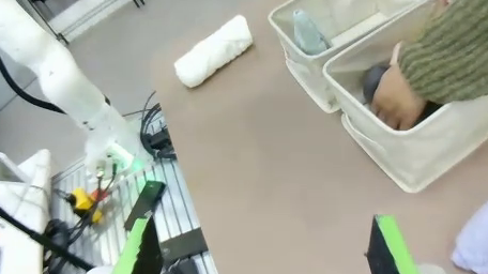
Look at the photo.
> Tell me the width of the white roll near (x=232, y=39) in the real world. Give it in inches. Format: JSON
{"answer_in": 3.3}
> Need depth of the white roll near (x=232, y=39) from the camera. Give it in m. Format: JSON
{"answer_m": 0.948}
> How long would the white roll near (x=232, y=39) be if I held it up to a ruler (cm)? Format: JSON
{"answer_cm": 21.3}
